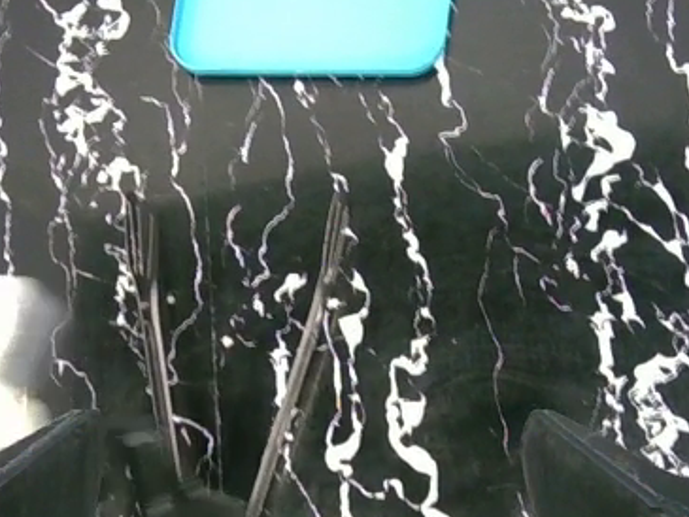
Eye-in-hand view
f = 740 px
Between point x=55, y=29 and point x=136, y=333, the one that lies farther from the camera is point x=55, y=29.
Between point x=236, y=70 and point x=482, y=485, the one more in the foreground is point x=482, y=485.
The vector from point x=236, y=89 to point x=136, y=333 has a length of seven inches.
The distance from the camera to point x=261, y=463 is seventeen inches.
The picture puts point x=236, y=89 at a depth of twenty inches.
